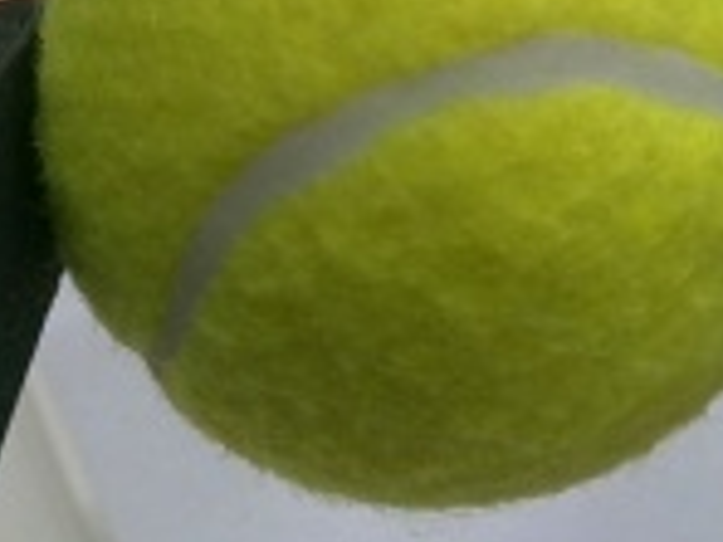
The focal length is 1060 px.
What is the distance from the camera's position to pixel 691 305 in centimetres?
7.8

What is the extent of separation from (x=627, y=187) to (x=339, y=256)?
0.020 metres

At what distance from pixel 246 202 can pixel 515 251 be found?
0.019m

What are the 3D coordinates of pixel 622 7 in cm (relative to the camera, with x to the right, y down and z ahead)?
(1.8, -1.8, 7.1)

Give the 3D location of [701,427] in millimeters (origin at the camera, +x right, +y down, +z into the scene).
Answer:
(88, 40, 281)

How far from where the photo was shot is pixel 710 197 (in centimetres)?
7.5

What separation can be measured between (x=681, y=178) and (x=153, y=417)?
0.213 m

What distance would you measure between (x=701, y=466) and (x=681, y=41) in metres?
0.223

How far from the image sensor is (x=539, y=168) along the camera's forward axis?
7.1 centimetres

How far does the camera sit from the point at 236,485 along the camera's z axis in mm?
262

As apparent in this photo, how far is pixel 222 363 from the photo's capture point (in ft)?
0.273

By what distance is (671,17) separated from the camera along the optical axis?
0.072 metres

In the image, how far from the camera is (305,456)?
0.087 metres

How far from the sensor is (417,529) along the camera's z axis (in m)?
0.260

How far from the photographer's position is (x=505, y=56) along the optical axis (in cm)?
7.0

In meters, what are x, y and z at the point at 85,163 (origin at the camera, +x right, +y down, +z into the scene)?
(-0.022, -0.009, 0.086)
